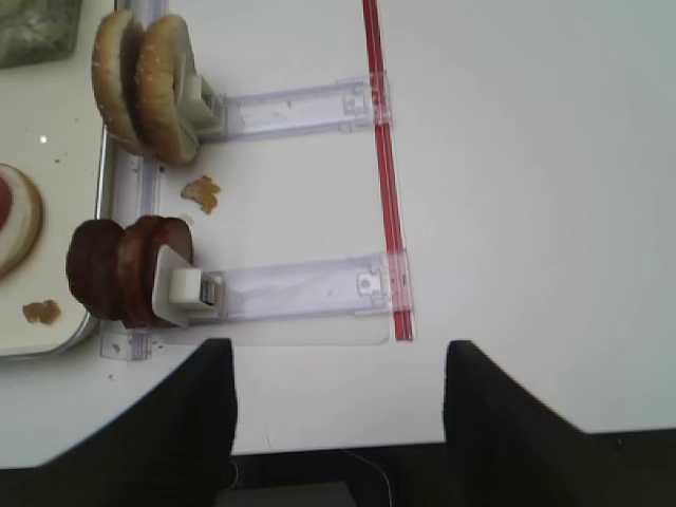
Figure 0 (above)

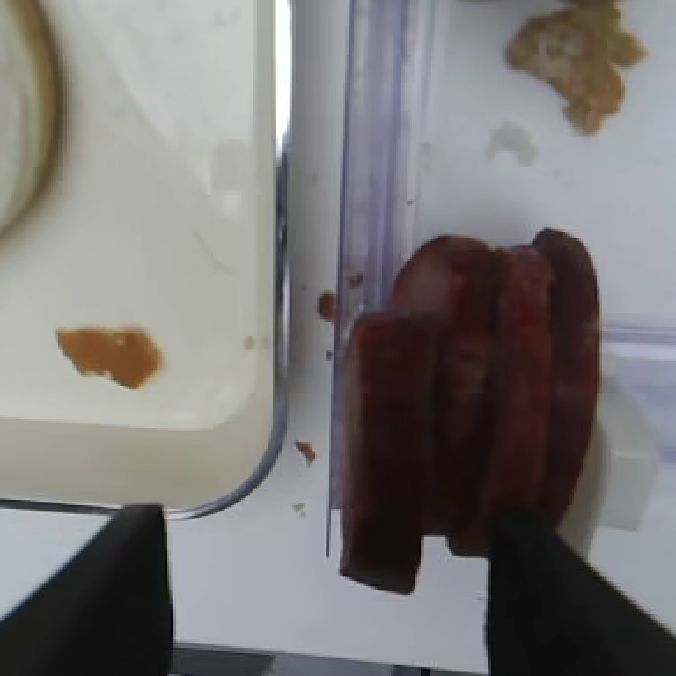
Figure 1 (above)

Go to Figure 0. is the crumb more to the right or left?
left
